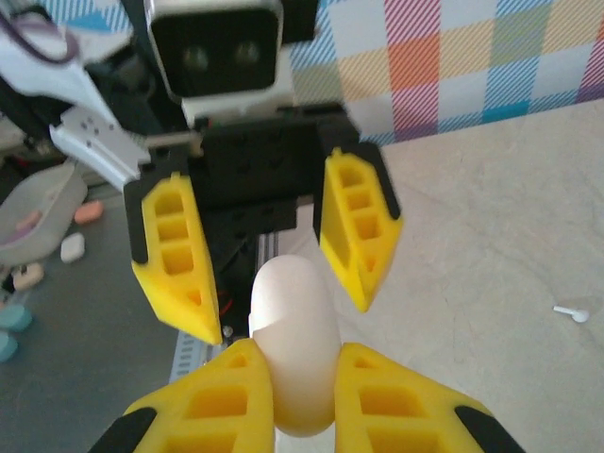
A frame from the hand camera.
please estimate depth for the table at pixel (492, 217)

54.2 cm.

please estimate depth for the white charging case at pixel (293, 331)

8.3 cm.

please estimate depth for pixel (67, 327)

61.2 cm.

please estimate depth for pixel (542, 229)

50.8 cm.

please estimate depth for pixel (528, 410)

37.8 cm.

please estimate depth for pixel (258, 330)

8.8 cm.

